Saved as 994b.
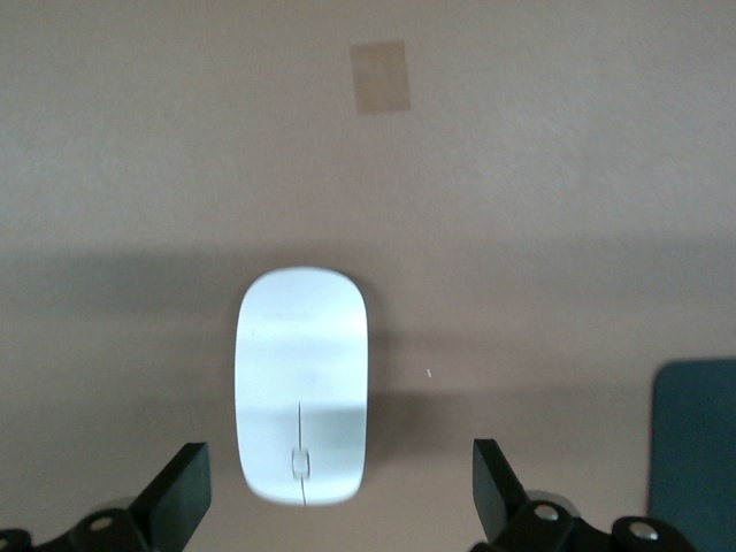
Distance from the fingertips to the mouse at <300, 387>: 4.0 centimeters.
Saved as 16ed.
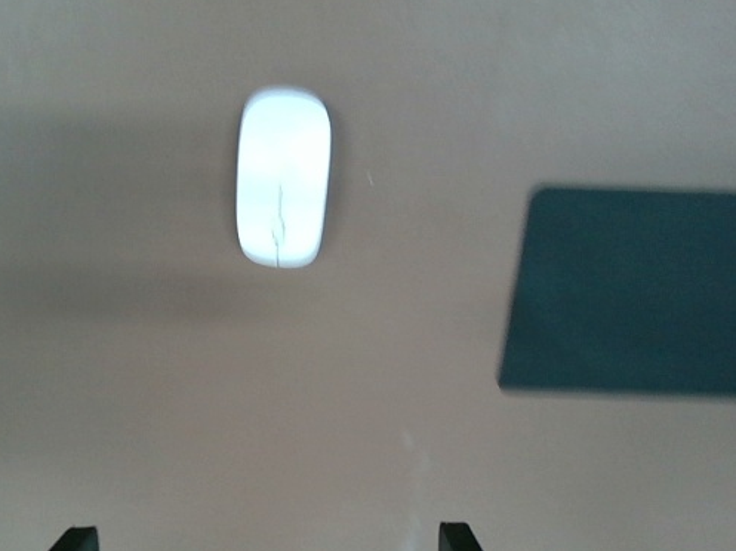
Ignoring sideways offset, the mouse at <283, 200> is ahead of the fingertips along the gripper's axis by 22.5 centimeters.
